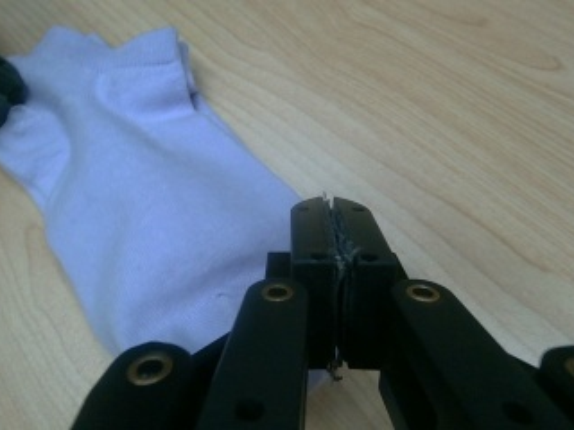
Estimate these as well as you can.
Distance from camera: which is greater, the sock @ (151, 223) or the point at (372, 344)?

sock @ (151, 223)

Does the gap between the lens and the point at (237, 61) exceed 20 inches? (Y/N)

N

Say how far the point at (402, 171) is from the point at (81, 72). Answer in inches.

5.7

